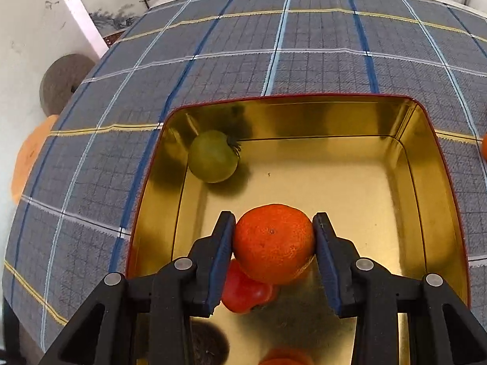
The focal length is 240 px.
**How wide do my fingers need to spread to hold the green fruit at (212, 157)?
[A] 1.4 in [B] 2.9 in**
A

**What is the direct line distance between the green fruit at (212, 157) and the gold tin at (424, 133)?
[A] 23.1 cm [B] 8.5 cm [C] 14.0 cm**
C

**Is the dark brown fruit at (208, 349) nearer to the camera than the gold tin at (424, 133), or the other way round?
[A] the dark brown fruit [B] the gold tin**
A

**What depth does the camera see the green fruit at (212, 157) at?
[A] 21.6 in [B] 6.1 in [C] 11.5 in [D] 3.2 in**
B

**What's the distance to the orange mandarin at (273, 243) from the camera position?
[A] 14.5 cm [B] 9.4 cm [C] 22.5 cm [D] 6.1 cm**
B

